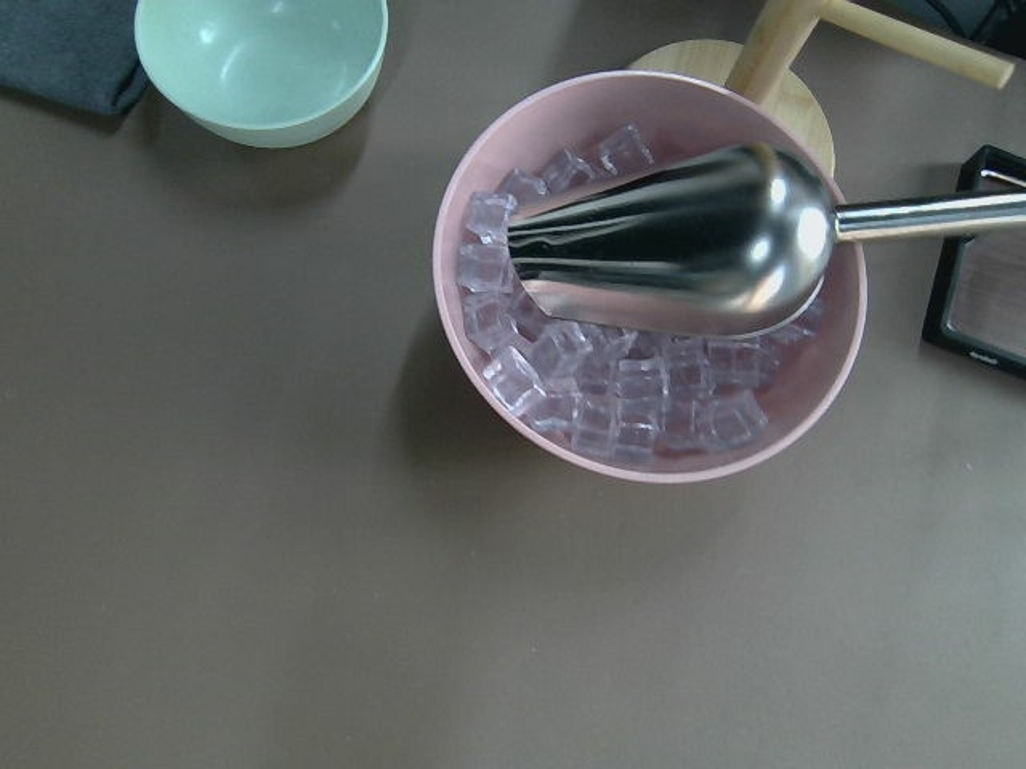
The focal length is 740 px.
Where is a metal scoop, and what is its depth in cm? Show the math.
Location: (714, 244)
Edge pixels: (745, 146), (794, 316)
Apparent size = sqrt((794 - 745)^2 + (316 - 146)^2) = 177 px
Physical size ≈ 7.9 cm
Distance = focal length * physical size / apparent size = 740 * 7.9 / 177 = 33.0 cm
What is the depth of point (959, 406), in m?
0.428
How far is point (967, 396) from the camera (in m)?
0.430
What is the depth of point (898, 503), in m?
0.412
